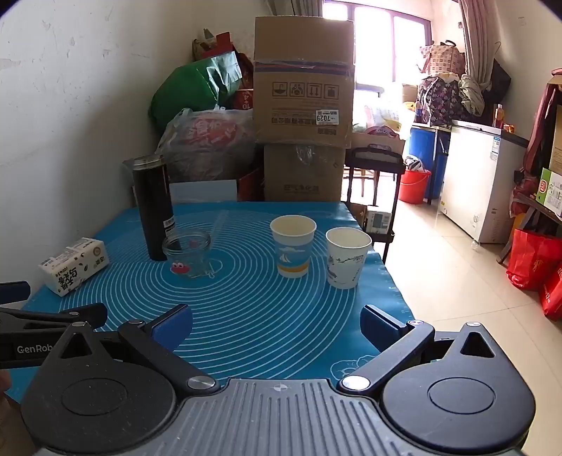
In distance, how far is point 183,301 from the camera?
36.4cm

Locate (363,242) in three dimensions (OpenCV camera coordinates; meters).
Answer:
(0.122, -0.004, 0.386)

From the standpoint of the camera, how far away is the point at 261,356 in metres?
0.280

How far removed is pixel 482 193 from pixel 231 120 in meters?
1.678

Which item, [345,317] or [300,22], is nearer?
[345,317]

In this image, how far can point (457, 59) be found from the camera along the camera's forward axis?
1586 mm

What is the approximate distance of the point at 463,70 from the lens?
159.3 centimetres

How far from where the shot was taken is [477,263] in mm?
1277

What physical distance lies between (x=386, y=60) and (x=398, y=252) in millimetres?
2517

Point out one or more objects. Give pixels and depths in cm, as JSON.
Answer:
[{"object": "sailboat cup", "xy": [293, 245], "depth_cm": 38.2}, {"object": "blue mat", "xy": [245, 315], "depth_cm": 34.3}, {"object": "white cup", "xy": [347, 257], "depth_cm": 36.1}]

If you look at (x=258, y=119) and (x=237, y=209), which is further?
(x=237, y=209)

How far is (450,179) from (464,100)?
70.4cm

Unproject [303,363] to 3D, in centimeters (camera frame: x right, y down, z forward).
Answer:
(2.3, 13.2, 27.2)

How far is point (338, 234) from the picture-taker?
404 mm

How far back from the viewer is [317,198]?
0.789 m

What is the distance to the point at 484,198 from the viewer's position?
1.383m

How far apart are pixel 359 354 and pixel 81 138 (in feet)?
2.463

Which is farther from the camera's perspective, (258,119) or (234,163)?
(234,163)
